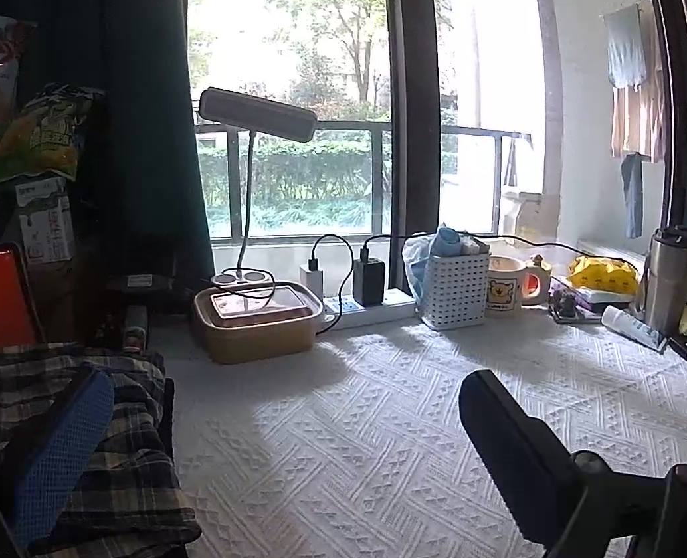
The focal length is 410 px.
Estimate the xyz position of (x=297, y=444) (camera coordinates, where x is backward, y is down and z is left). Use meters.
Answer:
(-0.358, 0.155, 0.039)

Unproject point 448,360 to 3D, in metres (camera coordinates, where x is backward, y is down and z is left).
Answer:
(-0.515, 0.106, -0.139)

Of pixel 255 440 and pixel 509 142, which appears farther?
pixel 509 142

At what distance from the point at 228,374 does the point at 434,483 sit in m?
0.272

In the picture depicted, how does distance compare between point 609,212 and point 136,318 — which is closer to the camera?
point 136,318

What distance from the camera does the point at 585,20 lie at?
1.604 metres

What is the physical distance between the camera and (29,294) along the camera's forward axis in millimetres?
376

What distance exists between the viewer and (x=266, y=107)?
0.470m

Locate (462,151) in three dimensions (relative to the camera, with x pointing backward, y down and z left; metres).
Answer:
(-2.241, -0.726, -0.712)

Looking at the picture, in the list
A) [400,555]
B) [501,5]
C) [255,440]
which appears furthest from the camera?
[501,5]

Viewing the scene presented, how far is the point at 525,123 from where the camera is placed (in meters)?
2.147

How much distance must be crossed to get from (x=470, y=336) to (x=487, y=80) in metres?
2.040

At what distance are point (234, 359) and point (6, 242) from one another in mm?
323

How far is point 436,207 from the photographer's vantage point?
699 millimetres

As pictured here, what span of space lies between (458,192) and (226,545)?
2.333 m

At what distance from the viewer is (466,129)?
7.113 feet

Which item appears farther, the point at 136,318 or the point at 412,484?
the point at 136,318

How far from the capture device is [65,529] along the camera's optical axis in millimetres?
166

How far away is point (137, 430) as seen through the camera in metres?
0.251

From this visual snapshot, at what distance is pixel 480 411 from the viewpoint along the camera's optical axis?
0.334 ft

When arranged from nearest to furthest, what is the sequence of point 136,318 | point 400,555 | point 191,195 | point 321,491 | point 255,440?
point 400,555
point 321,491
point 255,440
point 136,318
point 191,195

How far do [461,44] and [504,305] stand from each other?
6.533 ft

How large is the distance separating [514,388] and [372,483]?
0.220m
